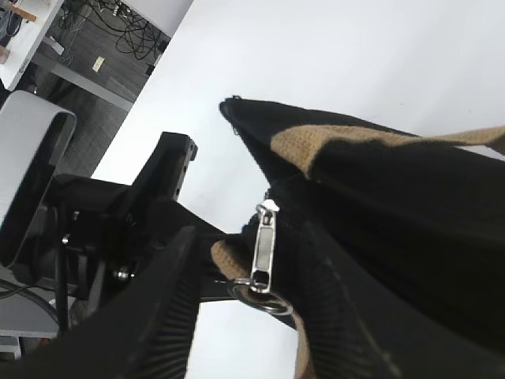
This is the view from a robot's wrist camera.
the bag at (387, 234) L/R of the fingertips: right
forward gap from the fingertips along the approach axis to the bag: 0.5 inches
